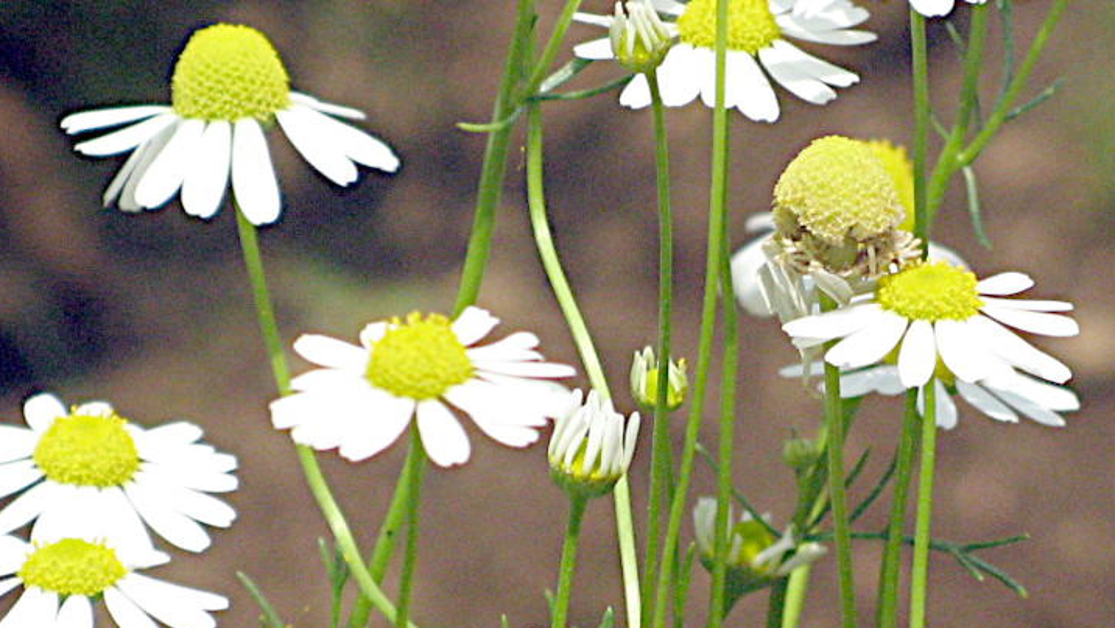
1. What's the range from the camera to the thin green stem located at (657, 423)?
144 millimetres.
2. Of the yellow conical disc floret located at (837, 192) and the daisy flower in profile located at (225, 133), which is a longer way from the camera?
The daisy flower in profile is the more distant one.
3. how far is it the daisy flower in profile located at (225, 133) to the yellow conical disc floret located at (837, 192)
roughly 47 millimetres
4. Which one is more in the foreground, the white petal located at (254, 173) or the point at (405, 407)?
The point at (405, 407), it seems.
